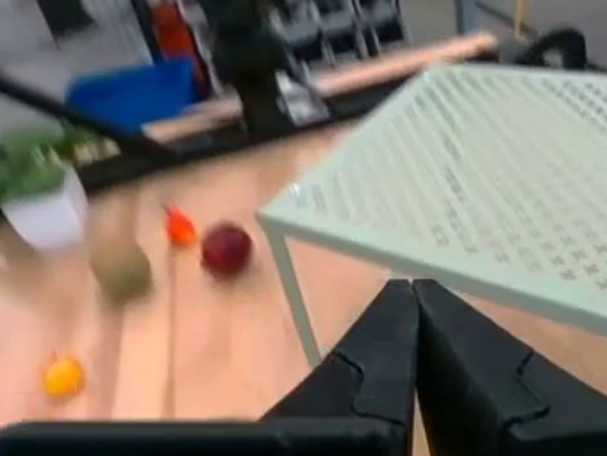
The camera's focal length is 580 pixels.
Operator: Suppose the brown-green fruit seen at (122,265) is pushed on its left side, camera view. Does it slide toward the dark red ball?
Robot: yes
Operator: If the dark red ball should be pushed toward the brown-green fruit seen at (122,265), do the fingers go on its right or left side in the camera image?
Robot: right
